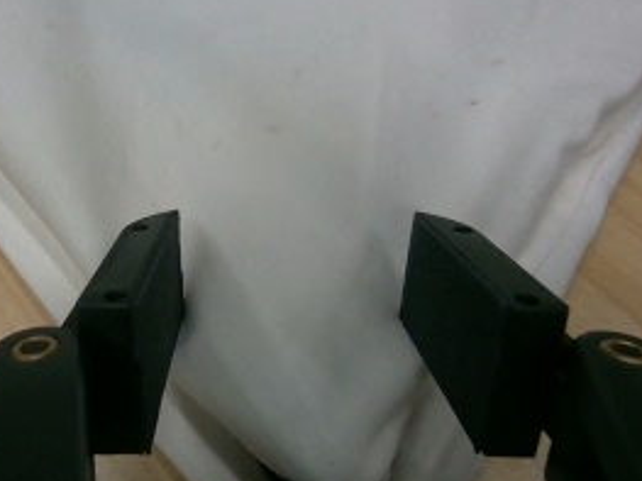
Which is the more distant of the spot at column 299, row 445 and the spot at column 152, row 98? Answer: The spot at column 152, row 98
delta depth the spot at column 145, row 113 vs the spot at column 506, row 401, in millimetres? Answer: 46 millimeters
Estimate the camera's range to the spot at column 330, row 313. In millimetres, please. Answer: 97 millimeters
